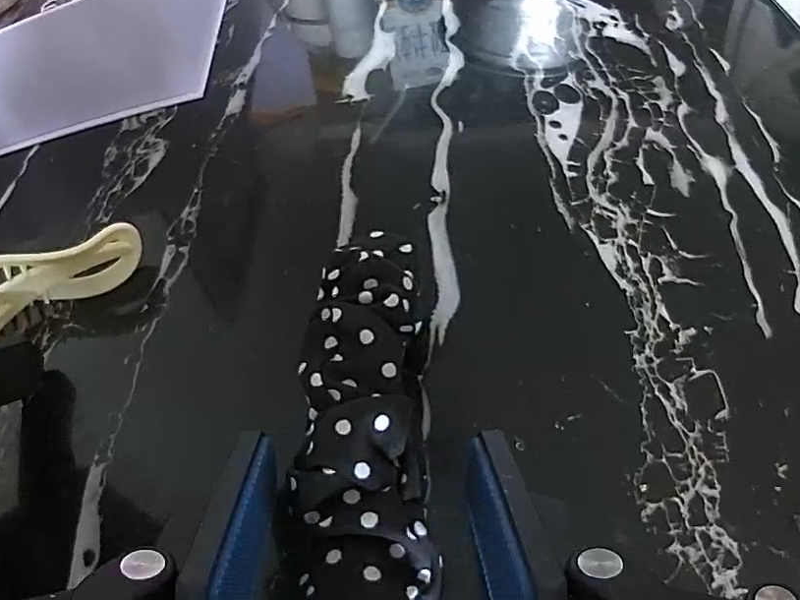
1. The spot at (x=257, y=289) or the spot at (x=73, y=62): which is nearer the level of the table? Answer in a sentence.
It's the spot at (x=257, y=289).
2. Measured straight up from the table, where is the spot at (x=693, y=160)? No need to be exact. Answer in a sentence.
Its height is 0 cm.
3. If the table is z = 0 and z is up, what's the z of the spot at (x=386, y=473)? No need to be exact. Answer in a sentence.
Its height is 2 cm.
